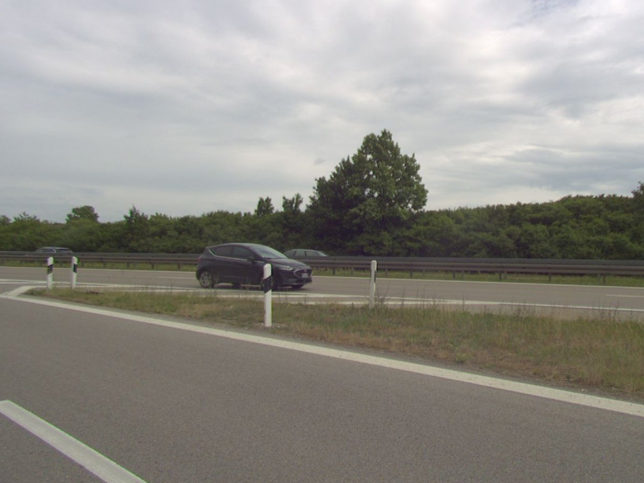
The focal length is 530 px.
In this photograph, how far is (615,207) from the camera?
38.1 metres

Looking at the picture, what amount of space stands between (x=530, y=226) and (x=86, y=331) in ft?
122

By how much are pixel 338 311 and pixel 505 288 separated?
885 cm

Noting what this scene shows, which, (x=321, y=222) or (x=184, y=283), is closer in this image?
(x=184, y=283)

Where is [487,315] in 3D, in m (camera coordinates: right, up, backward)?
(3.13, -1.36, -9.70)

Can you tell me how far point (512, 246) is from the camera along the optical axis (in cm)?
3759

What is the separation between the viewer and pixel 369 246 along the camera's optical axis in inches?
1849

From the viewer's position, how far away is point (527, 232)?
38.4m

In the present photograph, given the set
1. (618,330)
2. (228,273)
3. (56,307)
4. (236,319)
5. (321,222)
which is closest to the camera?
(618,330)

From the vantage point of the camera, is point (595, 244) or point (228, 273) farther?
point (595, 244)

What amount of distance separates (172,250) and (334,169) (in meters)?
20.1

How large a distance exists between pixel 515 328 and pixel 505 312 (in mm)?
1377

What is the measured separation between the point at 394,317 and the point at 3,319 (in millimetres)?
7905

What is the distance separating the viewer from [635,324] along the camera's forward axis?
807 cm

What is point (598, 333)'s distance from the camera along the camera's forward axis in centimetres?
796

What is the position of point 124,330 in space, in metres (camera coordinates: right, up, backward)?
(-3.40, -1.50, -9.62)

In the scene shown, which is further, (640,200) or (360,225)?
(360,225)

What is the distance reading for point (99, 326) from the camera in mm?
10133

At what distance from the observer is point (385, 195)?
151 feet

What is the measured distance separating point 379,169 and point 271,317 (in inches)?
1487

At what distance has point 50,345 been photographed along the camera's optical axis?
328 inches

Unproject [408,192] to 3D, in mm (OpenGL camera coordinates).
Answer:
(7760, 4275, -46819)

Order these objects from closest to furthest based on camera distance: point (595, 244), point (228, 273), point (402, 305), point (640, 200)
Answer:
1. point (402, 305)
2. point (228, 273)
3. point (595, 244)
4. point (640, 200)
